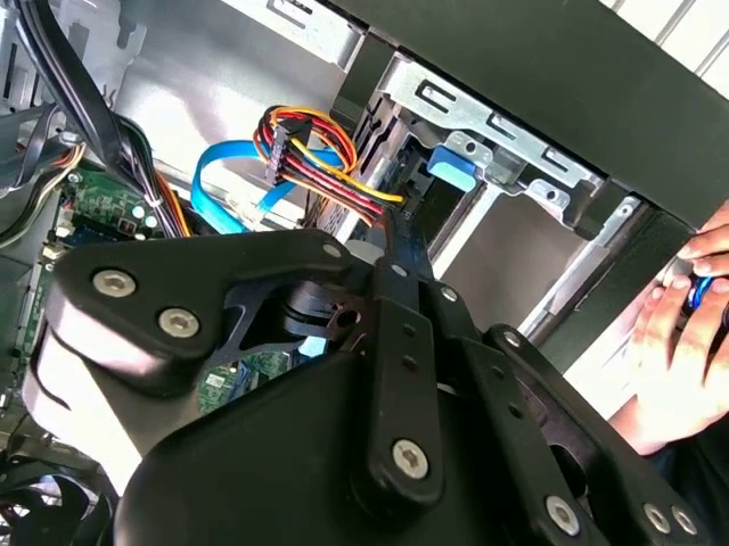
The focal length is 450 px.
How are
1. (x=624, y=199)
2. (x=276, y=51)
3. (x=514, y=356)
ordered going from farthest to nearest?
1. (x=276, y=51)
2. (x=624, y=199)
3. (x=514, y=356)

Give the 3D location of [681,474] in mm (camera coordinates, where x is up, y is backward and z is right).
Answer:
(-231, -499, 357)

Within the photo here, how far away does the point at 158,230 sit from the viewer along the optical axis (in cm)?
30.6

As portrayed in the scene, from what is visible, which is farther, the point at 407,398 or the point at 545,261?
the point at 545,261

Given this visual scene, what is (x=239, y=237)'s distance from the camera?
4.05 inches

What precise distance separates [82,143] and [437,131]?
0.710 ft

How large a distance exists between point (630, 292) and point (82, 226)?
1.027 ft

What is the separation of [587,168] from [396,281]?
75 mm

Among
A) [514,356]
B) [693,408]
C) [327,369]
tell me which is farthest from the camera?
[693,408]

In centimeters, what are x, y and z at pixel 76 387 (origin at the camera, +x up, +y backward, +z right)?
(-1.9, -7.3, -4.7)

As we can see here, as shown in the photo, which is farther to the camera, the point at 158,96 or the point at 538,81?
the point at 158,96

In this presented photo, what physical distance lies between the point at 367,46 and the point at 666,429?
17.91 inches

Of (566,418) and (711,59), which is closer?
(566,418)

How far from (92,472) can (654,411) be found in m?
0.478

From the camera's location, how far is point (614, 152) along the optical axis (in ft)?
0.454

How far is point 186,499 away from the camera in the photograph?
2.15 inches

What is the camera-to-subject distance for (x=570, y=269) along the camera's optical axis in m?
0.167

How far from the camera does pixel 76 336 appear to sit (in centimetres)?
6.9

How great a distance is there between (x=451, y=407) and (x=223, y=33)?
26.4cm

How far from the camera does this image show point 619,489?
85 mm

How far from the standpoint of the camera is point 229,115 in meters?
0.290

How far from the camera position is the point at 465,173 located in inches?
5.87

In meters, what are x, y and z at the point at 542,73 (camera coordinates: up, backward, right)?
(0.055, -0.126, 0.051)
